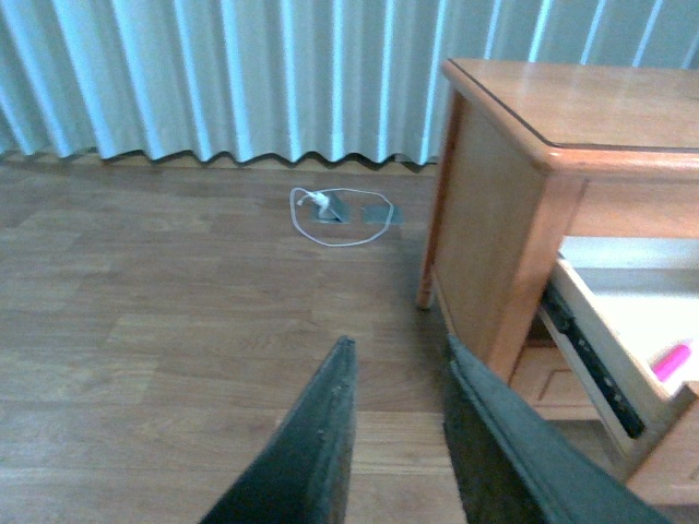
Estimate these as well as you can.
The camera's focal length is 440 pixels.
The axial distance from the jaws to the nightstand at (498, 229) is thirty-eight centimetres.
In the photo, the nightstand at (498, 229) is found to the right of the gripper.
